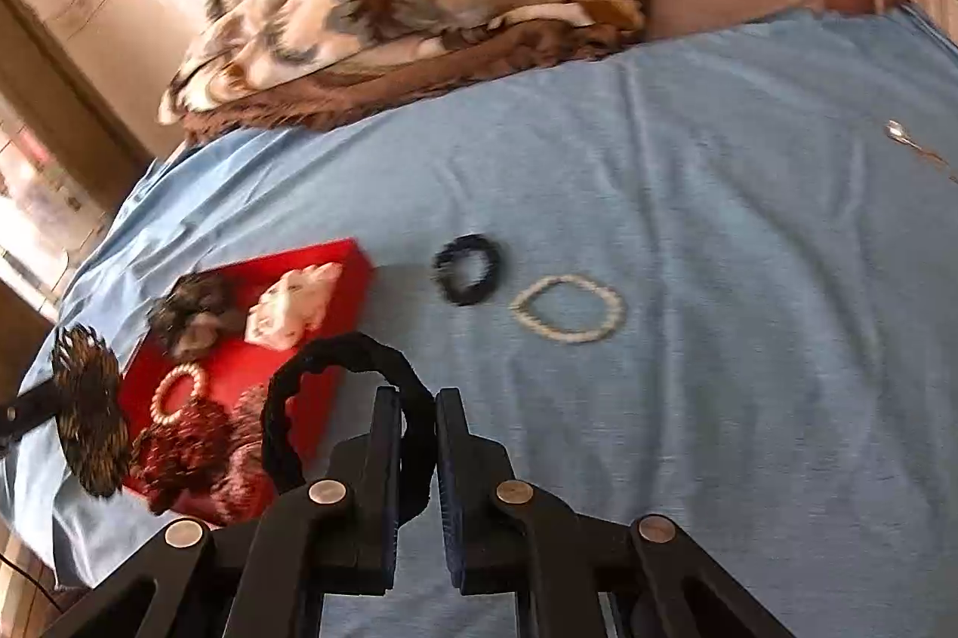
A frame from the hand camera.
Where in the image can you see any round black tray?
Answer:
No round black tray in this image
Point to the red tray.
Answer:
343,287
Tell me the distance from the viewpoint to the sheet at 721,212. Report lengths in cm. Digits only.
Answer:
25.5
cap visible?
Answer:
No
